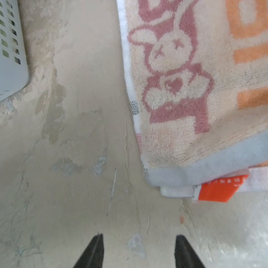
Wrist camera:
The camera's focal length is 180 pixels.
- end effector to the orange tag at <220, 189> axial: 18 mm
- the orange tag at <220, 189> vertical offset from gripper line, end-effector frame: Up by 7 mm
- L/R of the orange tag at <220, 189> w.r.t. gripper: Right
